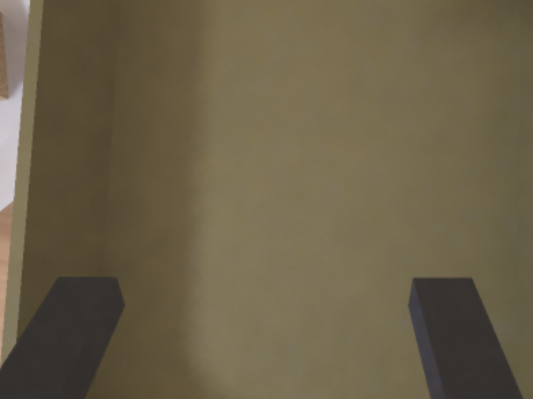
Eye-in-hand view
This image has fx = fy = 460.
The bin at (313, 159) sideways from the fingers: how far? No need to be exact. Answer in a sentence. The left-right offset of the bin with respect to the end effector is 13 mm right.
left shift needed to align gripper with the surface at (22, 234)? Yes.
Along the gripper's pointing direction, how far is the fingertip plane from the bin? No need to be exact. Answer in a sentence. The bin lies ahead of the gripper tips, along the gripper axis, by 102 mm.
So if I just push forward from here, do I pass within 40 mm of the surface at (279, 308)? No.
